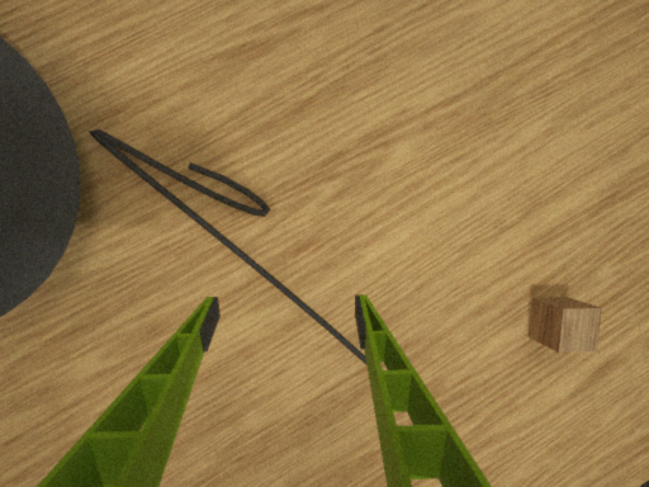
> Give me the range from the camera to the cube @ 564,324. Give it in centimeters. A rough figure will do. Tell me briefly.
23cm or so.
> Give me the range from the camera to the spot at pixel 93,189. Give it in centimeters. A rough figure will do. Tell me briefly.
20cm or so.
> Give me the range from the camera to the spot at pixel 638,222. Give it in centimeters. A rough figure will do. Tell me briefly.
27cm or so.
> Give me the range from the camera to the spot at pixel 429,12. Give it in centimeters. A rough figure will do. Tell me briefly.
22cm or so.
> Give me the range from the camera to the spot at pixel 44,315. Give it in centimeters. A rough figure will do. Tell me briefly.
20cm or so.
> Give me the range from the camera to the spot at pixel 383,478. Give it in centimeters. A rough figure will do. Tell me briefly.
25cm or so.
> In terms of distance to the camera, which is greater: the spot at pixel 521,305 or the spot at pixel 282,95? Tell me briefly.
Probably the spot at pixel 521,305.
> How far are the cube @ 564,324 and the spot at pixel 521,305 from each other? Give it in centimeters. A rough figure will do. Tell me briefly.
Just about 3cm.
